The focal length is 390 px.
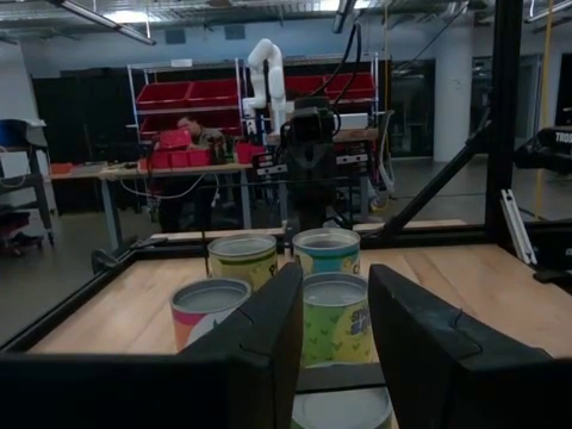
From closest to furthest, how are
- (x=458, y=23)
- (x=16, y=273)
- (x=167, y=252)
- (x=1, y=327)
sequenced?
(x=167, y=252) < (x=1, y=327) < (x=16, y=273) < (x=458, y=23)

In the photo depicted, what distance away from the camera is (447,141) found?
17.231ft

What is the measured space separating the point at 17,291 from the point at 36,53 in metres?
3.543

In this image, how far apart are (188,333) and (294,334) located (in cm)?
23.0

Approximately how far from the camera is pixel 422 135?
5303 mm

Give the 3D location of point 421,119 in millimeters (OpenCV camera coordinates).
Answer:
(1885, -1318, 5269)

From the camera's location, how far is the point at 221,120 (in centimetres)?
452.6

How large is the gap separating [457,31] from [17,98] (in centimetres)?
575.1

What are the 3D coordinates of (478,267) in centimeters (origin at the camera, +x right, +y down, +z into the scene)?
(33.7, 9.3, 65.3)

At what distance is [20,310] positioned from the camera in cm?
282.4

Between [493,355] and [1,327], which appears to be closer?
[493,355]

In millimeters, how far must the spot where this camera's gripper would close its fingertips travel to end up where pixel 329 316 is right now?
183

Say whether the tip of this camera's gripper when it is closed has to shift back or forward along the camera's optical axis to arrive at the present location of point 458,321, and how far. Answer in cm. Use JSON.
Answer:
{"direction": "back", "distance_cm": 3.9}

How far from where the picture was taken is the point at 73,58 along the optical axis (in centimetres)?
521.3

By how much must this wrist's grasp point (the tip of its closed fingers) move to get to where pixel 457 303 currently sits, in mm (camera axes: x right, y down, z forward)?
(227, 106, 424)

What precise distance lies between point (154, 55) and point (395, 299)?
5.908m

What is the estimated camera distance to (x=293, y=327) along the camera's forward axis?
0.255ft

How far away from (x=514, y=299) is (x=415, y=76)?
17.307ft

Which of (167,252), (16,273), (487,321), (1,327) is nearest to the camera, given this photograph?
(487,321)

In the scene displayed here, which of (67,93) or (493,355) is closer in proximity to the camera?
(493,355)

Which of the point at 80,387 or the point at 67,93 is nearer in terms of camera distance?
the point at 80,387

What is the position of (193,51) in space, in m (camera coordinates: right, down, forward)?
(-1.244, -2.204, 5.303)

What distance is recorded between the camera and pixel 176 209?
147.73 inches

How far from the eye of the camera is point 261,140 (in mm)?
3407

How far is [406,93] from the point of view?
5224 millimetres

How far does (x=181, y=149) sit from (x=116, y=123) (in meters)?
1.562

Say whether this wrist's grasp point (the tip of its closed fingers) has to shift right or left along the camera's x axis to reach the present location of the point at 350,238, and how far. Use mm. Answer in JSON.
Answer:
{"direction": "right", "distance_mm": 49}
